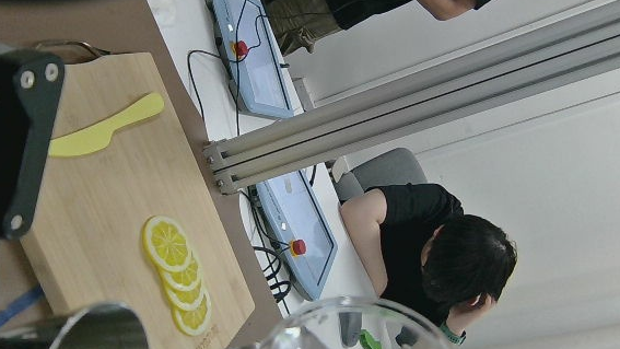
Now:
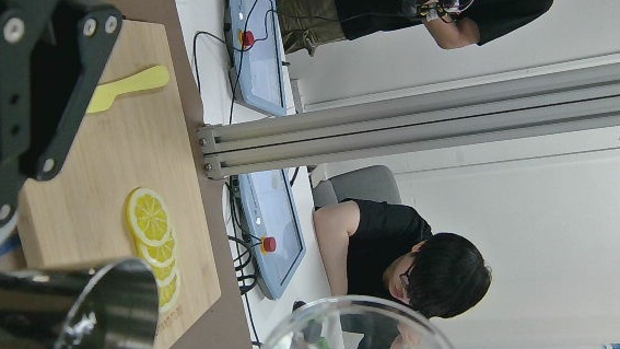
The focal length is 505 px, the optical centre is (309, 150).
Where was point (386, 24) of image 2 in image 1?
[378, 7]
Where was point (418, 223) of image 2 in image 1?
[446, 199]
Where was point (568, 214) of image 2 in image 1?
[599, 163]
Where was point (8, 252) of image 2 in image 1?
[33, 303]
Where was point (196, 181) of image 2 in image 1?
[210, 199]
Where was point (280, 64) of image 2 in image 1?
[279, 66]
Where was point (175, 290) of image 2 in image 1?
[207, 310]
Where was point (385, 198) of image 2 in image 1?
[409, 180]
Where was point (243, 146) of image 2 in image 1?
[251, 155]
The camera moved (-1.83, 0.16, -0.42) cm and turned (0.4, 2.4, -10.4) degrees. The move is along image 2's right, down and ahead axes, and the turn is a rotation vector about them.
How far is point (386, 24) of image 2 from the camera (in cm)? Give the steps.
In image 1: (378, 7)
Lens distortion: small
Corrected for the turn = (378, 7) rotated by (-0.4, -2.4, 10.4) degrees = (381, 24)
Disparity in x = 381 − 386 = -5 px, too small to triangulate
Depth ≈ 159.7 cm
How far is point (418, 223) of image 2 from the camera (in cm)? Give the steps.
In image 1: (446, 199)
Lens distortion: small
Corrected for the turn = (446, 199) rotated by (-0.4, -2.4, 10.4) degrees = (412, 224)
Disparity in x = 412 − 418 = -6 px, too small to triangulate
Depth ≈ 143.9 cm
